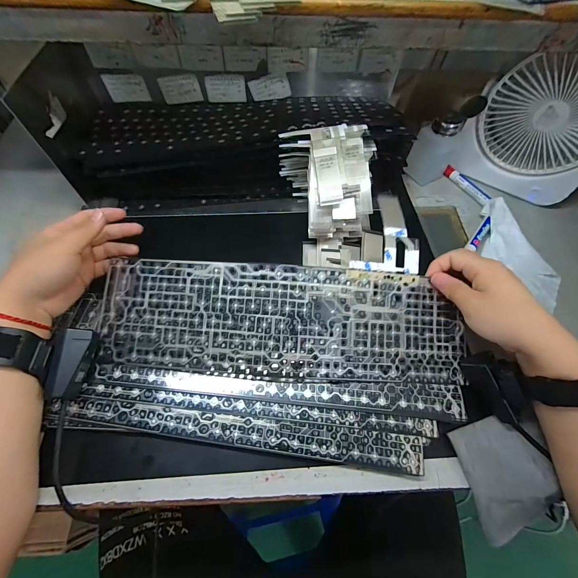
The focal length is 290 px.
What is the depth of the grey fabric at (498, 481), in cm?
29.6
